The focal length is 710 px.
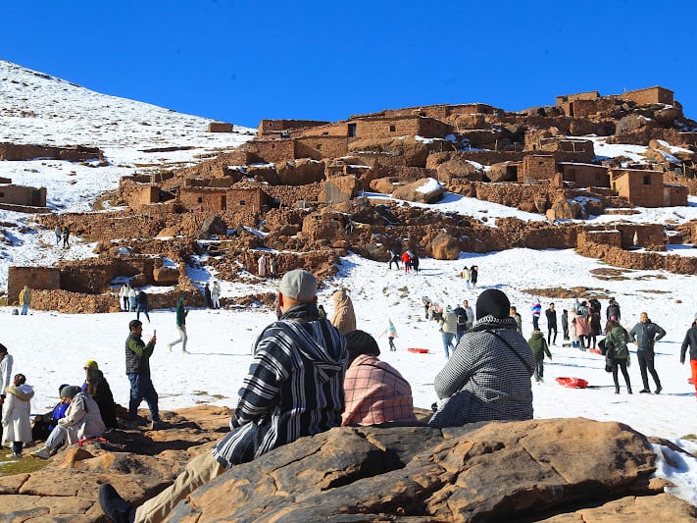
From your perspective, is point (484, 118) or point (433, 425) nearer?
point (433, 425)

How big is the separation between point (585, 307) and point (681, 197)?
26.3 metres

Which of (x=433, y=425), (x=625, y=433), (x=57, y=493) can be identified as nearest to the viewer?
(x=625, y=433)

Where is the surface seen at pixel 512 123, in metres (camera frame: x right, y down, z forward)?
(13.35, -11.27, 57.72)

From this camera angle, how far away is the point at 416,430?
4483mm

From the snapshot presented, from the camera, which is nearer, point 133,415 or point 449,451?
point 449,451

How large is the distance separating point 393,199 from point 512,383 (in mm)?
33444

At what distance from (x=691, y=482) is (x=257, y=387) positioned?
2472 mm

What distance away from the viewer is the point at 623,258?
100ft

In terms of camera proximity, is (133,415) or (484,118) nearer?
(133,415)

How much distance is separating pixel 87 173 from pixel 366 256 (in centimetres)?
3224

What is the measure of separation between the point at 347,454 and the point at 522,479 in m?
0.99

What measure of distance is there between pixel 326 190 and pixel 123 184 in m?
15.9

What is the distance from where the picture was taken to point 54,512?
17.3ft

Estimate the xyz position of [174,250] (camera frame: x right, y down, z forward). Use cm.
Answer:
(-734, -46, 2990)

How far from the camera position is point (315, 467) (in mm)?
4054

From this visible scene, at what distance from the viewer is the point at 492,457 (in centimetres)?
387

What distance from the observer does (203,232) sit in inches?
1320

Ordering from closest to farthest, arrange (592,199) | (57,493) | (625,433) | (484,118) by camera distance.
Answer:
1. (625,433)
2. (57,493)
3. (592,199)
4. (484,118)

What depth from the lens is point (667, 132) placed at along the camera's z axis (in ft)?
189

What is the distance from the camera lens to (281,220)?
114 ft

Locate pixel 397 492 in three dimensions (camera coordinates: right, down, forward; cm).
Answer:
(25, 119, 367)

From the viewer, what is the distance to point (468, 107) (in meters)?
59.3
